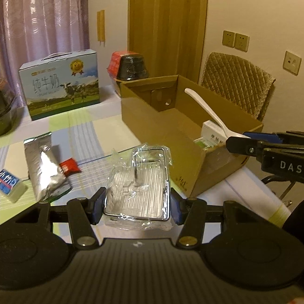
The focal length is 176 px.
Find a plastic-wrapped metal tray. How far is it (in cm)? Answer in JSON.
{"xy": [137, 189], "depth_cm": 13.7}
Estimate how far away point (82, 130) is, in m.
0.496
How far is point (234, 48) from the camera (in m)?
0.693
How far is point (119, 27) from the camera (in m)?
0.692
